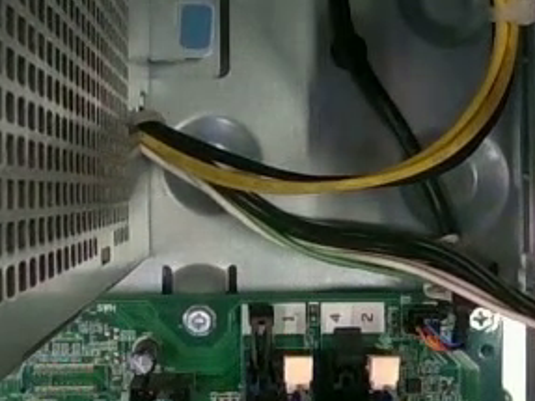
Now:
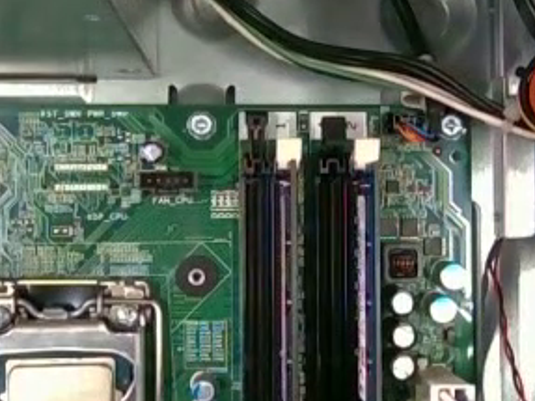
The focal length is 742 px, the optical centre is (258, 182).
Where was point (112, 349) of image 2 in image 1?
out of view
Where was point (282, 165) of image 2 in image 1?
[291, 387]
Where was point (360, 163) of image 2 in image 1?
[378, 383]
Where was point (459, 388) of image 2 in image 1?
out of view
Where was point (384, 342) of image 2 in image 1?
out of view
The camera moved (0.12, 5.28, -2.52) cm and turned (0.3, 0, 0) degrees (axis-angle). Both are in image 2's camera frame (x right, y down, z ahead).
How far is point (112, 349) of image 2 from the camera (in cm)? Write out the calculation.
Match in image 1: out of view, so can't triangulate
Depth: about 20.6 cm
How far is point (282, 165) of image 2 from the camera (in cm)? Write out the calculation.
Match in image 1: (291, 387)
Lens distortion: small
Corrected for the turn = (291, 387) rotated by (-0.3, 0, 0) degrees = (291, 391)
Parallax in y = 391 - 165 = 226 px
Pixels from centre = 391 - 182 = 209 px
Depth = (focal length * move down - pixels from centre * move ahead) / parallax = (742 * 5.28 - 209 * (-2.52)) / 226 = (3917.76 - (-526.68)) / 226 = 4444.44 / 226 = 19.7 cm
